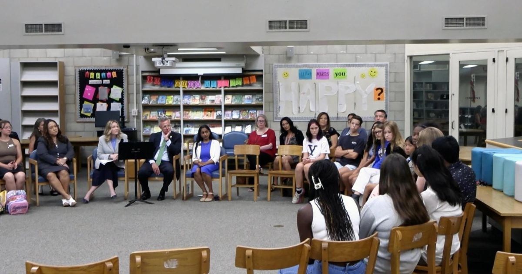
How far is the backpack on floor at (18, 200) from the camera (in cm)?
711.7
